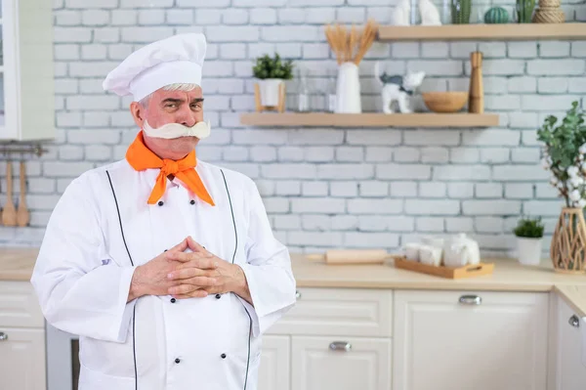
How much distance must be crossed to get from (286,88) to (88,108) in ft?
3.43

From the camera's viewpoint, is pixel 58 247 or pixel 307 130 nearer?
pixel 58 247

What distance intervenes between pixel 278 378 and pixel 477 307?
0.91 m

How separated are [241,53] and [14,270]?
4.93 ft

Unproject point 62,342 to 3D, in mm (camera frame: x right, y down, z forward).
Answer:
(-1013, 649, 3559)

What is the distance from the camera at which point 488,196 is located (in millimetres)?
4004

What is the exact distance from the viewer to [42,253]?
90.4 inches

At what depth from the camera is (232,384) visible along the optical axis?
2.38 meters

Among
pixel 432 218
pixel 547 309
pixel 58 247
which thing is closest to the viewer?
pixel 58 247

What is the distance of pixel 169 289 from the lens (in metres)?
2.26

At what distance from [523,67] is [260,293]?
2167 millimetres

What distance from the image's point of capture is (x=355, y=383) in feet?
11.5

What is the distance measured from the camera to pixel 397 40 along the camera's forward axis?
155 inches

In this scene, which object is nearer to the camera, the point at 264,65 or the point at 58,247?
the point at 58,247

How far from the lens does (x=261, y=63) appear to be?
12.7 ft

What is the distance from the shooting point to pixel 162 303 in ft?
7.55

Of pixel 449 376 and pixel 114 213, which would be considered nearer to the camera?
pixel 114 213

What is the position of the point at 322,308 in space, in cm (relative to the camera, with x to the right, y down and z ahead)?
(13, 49, 351)

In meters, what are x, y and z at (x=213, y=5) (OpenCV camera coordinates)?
(-0.40, -0.94, 4.03)

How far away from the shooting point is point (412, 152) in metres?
4.02

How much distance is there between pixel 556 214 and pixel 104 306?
2.52m

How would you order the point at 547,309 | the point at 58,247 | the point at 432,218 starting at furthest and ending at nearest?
1. the point at 432,218
2. the point at 547,309
3. the point at 58,247

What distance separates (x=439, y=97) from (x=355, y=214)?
2.40 feet
